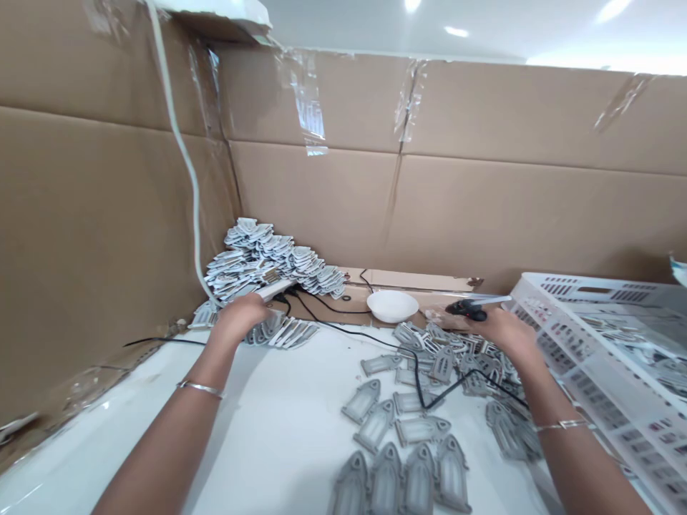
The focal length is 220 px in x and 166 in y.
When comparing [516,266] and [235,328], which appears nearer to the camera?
[235,328]

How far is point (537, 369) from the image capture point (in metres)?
0.266

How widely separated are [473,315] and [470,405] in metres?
0.180

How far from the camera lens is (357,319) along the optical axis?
1.706 feet

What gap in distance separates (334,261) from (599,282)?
672 millimetres

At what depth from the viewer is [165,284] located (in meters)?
0.437

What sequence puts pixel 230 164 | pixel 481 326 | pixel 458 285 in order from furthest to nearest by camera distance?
pixel 458 285 → pixel 230 164 → pixel 481 326

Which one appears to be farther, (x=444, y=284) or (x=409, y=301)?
(x=444, y=284)

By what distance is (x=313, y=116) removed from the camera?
1.367 ft

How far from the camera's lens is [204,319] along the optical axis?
1.576ft

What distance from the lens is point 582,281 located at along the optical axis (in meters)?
0.502

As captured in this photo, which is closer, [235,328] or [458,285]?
[235,328]

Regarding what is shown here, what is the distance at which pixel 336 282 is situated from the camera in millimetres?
597

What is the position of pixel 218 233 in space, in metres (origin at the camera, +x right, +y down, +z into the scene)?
(-0.271, -0.069, 0.517)

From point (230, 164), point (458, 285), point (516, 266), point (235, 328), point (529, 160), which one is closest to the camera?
point (235, 328)

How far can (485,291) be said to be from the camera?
0.612 m

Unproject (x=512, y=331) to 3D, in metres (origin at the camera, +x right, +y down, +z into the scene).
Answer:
(0.253, 0.146, 0.315)

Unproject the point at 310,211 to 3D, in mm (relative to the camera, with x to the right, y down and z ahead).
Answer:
(-75, -145, 536)

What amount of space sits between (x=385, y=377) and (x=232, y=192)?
22.79 inches

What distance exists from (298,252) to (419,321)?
0.355 m

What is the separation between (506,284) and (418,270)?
25.0cm

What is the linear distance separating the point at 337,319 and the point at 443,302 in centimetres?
29.4

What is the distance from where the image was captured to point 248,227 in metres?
0.517
